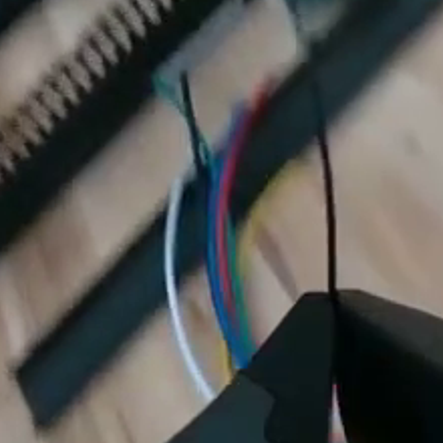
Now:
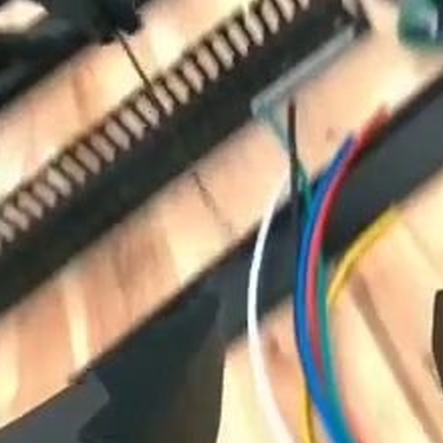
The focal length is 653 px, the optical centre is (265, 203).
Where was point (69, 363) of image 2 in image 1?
[6, 353]
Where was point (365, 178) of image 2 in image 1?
[261, 142]
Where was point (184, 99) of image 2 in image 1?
[87, 85]
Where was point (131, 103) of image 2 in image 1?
[38, 95]
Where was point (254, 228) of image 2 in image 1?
[165, 202]
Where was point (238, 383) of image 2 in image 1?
[164, 351]
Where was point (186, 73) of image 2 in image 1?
[87, 59]
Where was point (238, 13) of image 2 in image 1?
out of view
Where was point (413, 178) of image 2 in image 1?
[307, 134]
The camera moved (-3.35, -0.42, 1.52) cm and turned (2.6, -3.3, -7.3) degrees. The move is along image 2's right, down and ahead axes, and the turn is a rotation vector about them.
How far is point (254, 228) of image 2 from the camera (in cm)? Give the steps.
Match in image 1: (165, 202)
Lens distortion: small
Without the rotation = (165, 202) rotated by (-2.6, 3.3, 7.3) degrees = (202, 221)
Disparity in x = 202 − 254 = -52 px
Pixels from centre = 202 − 265 = -63 px
Depth = (focal length × move right − pixels from centre × move ahead) ÷ disparity = (653 × (-3.35) − (-63) × 1.52) ÷ (-52) = (-2187.55 − (-95.76)) ÷ (-52) = -2091.79 ÷ (-52) = 40.2 cm
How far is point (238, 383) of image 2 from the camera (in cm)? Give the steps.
Match in image 1: (164, 351)
Lens distortion: small
Without the rotation = (164, 351) rotated by (-2.6, 3.3, 7.3) degrees = (181, 369)
Disparity in x = 181 − 238 = -57 px
Pixels from centre = 181 − 265 = -84 px
Depth = (focal length × move right − pixels from centre × move ahead) ÷ disparity = (653 × (-3.35) − (-84) × 1.52) ÷ (-57) = (-2187.55 − (-127.68)) ÷ (-57) = -2059.87 ÷ (-57) = 36.1 cm
